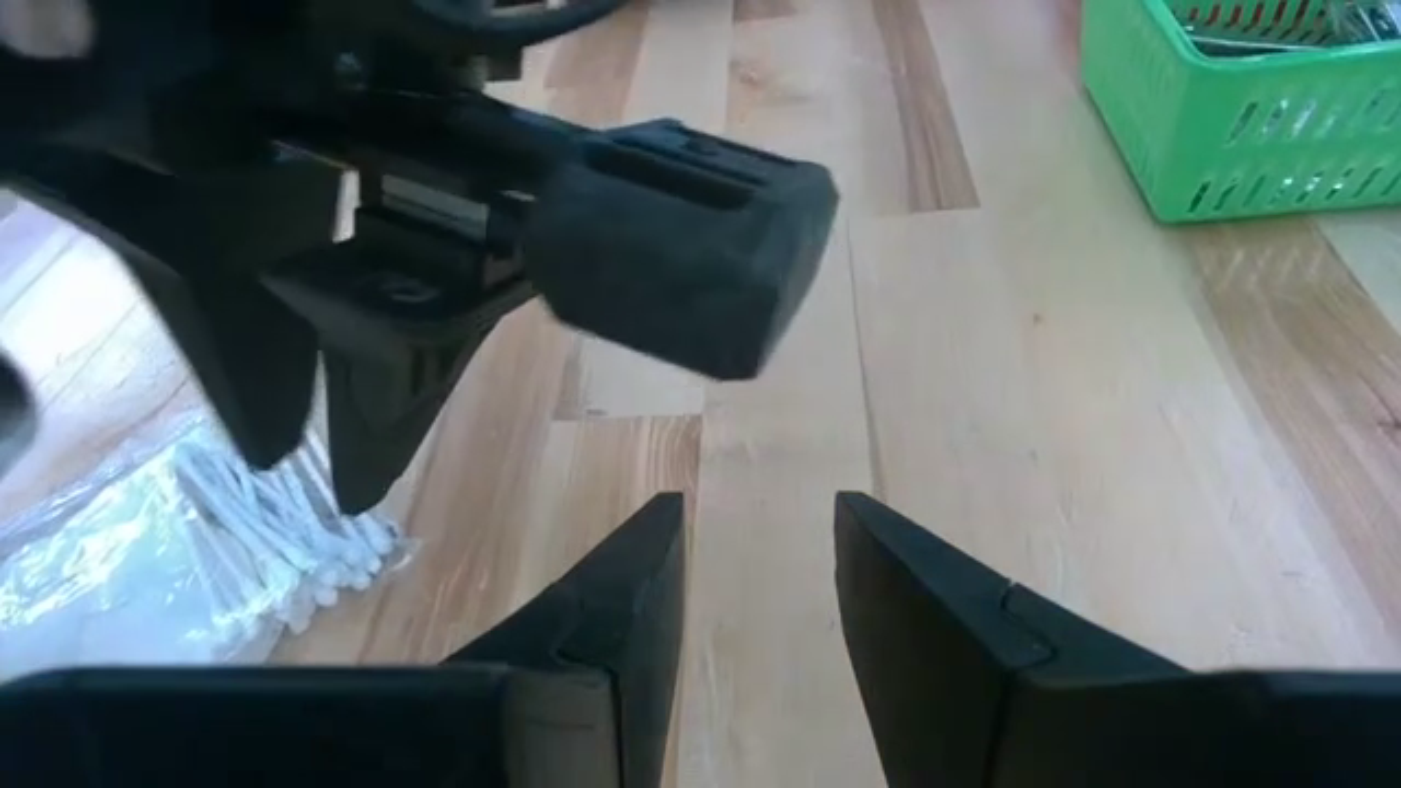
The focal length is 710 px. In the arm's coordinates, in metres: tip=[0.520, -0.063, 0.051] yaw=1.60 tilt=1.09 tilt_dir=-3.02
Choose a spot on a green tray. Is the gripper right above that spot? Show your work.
Green tray: pixel (1257, 134)
Spot straight below the gripper: (770, 524)
Gap right in the picture: about 0.131 m
Gap up in the picture: about 0.112 m
Picture right, in the arm's axes = (cos(yaw), sin(yaw)) = (cos(1.60), sin(1.60)) = (-0.029, 1.000)
Picture up, in the arm's axes = (-sin(yaw), cos(yaw)) = (-1.000, -0.029)
Move = gap right * picture right + gap up * picture up = 0.131 * (-0.029, 1.000) + 0.112 * (-1.000, -0.029) = (-0.116, 0.128) m
Goal = tip + move = (0.520, -0.063) + (-0.116, 0.128) = (0.404, 0.065) m
Length of the move = sqrt((-0.116)^2 + 0.128^2) = 0.173 m
Lined up (within 0.02 m)? 0.173 >= 0.02, so no
